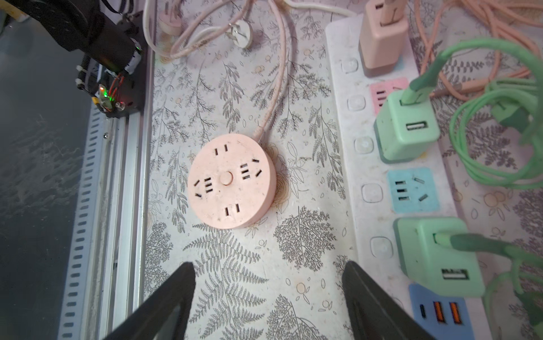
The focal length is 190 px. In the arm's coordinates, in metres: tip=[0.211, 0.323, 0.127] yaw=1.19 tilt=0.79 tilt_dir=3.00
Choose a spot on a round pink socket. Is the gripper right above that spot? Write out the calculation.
Round pink socket: pixel (232, 179)
Spot straight below the gripper: (291, 248)
Gap right in the picture: about -0.059 m
Gap up in the picture: about 0.067 m
Picture right, in the arm's axes = (cos(yaw), sin(yaw)) = (cos(1.19), sin(1.19)) = (0.372, 0.928)
Picture up, in the arm's axes = (-sin(yaw), cos(yaw)) = (-0.928, 0.372)
Move = gap right * picture right + gap up * picture up = -0.059 * (0.372, 0.928) + 0.067 * (-0.928, 0.372) = (-0.084, -0.030) m
Goal = tip + move = (0.211, 0.323) + (-0.084, -0.030) = (0.127, 0.293) m
Distance to move = sqrt((-0.084)^2 + (-0.030)^2) = 0.089 m
Lined up (within 0.02 m)? 0.089 >= 0.02, so no
